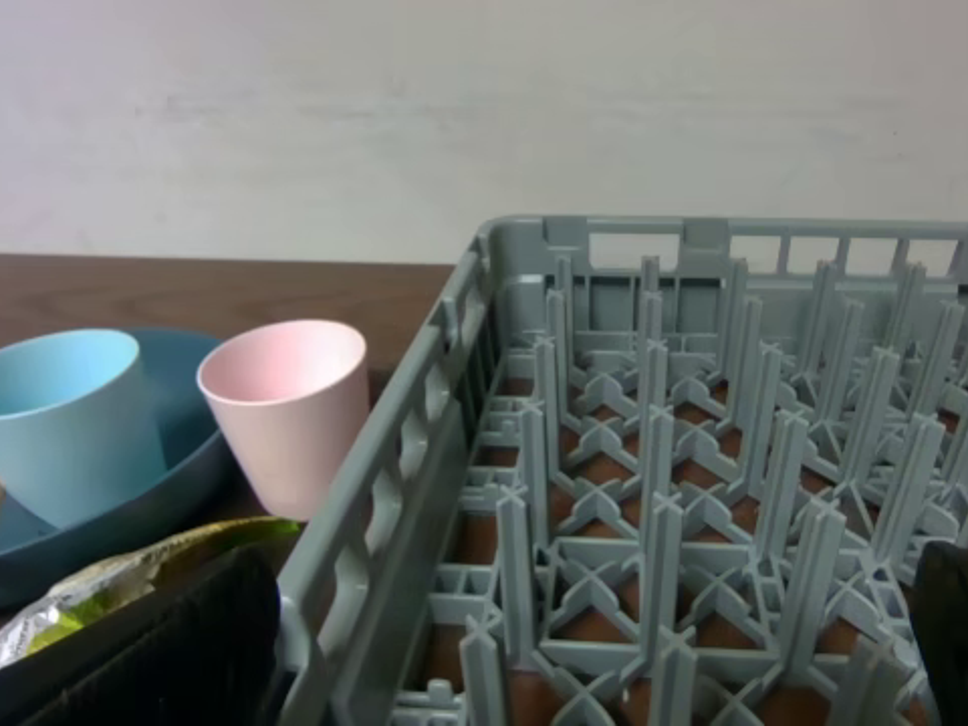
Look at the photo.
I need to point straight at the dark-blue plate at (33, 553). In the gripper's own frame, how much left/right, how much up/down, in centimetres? left: 22.0 centimetres; down: 10.7 centimetres
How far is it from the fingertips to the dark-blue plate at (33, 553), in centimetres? approximately 27.7 centimetres
